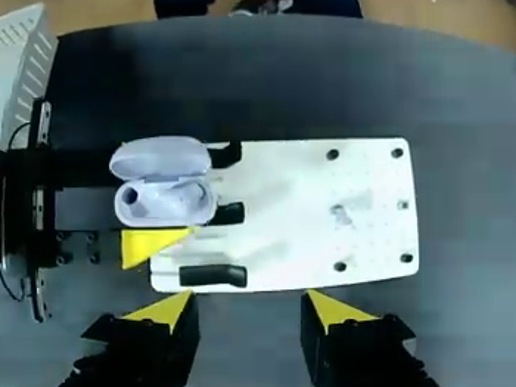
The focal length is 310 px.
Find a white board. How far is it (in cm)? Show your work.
Position in the image: (330, 216)
Edge pixels: (281, 142), (285, 289)
Apparent size = √((285 − 281)² + (289 − 142)²) = 147 px
Physical size ≈ 15.6 cm
Depth = focal length × physical size / apparent size = 310 × 15.6 / 147 = 32.9 cm
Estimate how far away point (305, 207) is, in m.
0.328
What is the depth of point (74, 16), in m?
1.212
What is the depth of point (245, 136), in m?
0.347
